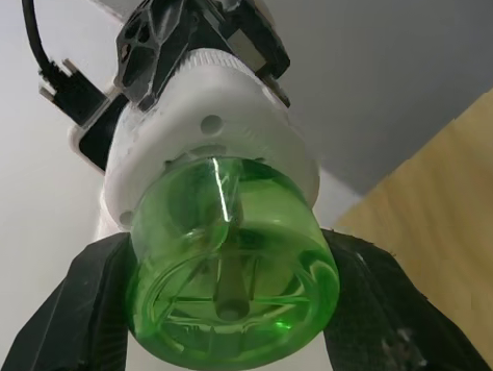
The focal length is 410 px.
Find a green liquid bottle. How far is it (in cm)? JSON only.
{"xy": [233, 288], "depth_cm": 7.7}
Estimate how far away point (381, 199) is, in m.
0.522
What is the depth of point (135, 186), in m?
0.103
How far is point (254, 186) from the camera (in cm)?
8.2
